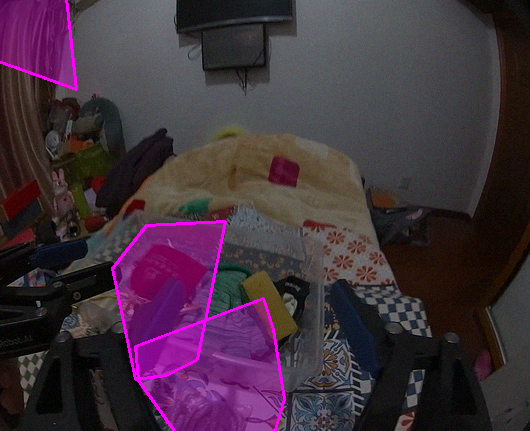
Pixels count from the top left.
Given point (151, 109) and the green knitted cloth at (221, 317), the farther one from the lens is point (151, 109).
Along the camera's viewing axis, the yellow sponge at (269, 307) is 0.18 metres out.
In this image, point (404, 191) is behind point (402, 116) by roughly 0.29 metres.
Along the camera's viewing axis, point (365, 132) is 1.29 metres out.
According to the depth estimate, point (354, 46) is 0.99 metres from the camera.
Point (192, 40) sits 1.06 metres from the camera.
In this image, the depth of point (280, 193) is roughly 0.57 metres.
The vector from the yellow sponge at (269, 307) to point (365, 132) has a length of 1.43 metres.
